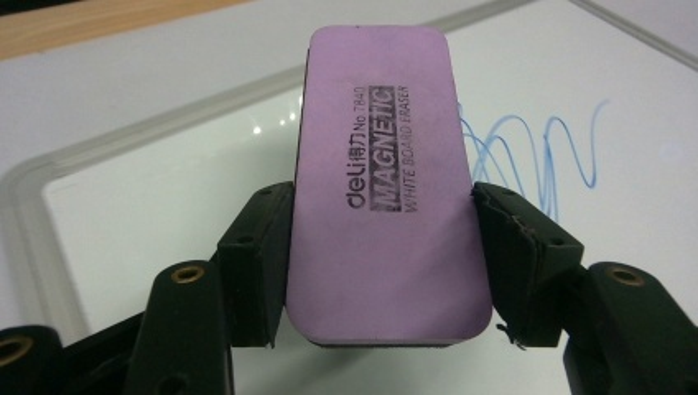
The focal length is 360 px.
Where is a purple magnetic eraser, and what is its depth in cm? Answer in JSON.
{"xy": [389, 288], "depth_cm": 7.8}
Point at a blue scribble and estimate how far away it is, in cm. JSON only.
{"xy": [496, 139], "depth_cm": 21.3}
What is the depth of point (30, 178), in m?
0.166
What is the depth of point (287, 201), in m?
0.085
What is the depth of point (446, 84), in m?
0.104
